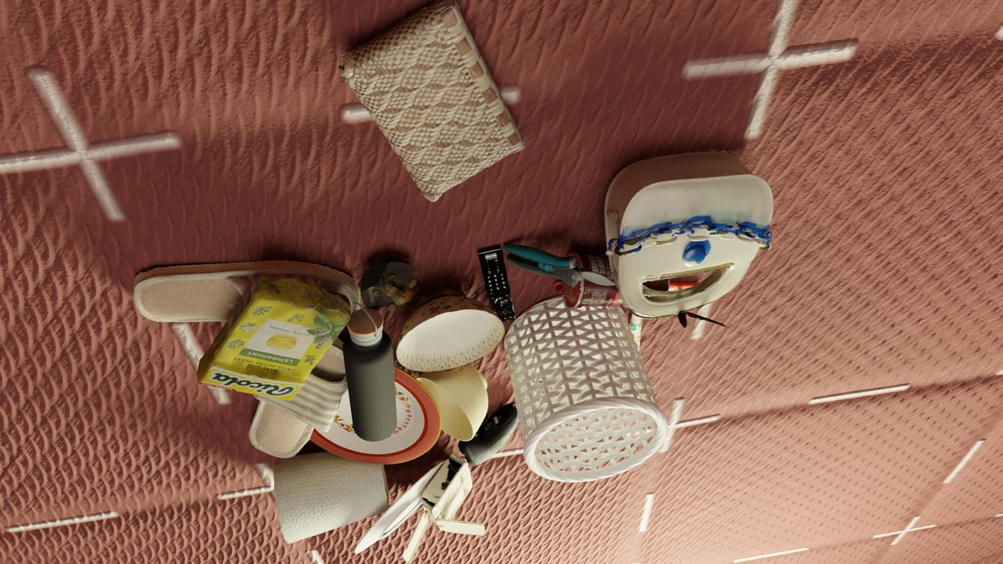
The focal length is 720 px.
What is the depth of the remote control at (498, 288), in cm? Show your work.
Opposite edges: (489, 246), (504, 322)
Actual size across the view: about 10.2 cm
Apparent size = sqrt((504 - 489)^2 + (322 - 246)^2) = 77 px
Depth = focal length * actual size / apparent size = 720 * 10.2 / 77 = 95.4 cm
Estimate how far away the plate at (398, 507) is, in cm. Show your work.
Opposite edges: (355, 547), (442, 463)
Actual size across the view: about 20.2 cm
Apparent size = sqrt((442 - 355)^2 + (547 - 463)^2) = 121 px
Depth = focal length * actual size / apparent size = 720 * 20.2 / 121 = 120.2 cm
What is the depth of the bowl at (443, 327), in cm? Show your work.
Opposite edges: (400, 333), (505, 333)
Actual size across the view: about 13.6 cm
Apparent size = 505 - 400 = 105 px
Depth = focal length * actual size / apparent size = 720 * 13.6 / 105 = 93.3 cm
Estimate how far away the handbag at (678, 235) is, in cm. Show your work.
Opposite edges: (605, 235), (771, 235)
Actual size across the view: about 19.5 cm
Apparent size = 771 - 605 = 166 px
Depth = focal length * actual size / apparent size = 720 * 19.5 / 166 = 84.6 cm
